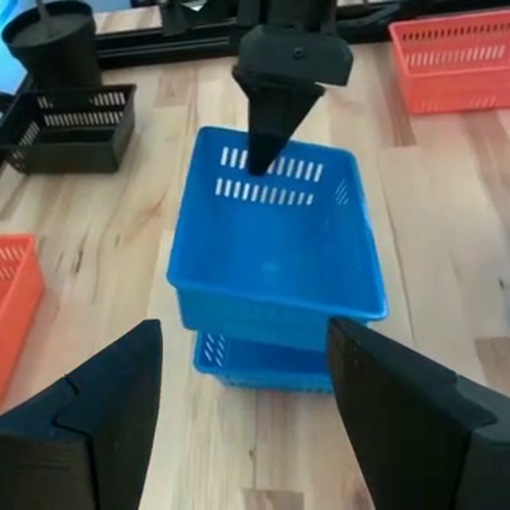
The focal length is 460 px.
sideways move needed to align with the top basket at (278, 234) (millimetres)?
Right 46 millimeters.

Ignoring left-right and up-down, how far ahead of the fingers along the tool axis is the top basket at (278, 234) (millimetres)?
232 millimeters.

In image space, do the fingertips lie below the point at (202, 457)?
No.

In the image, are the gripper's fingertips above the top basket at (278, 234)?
No.

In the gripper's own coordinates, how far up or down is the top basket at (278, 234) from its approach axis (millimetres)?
Down 43 millimeters.

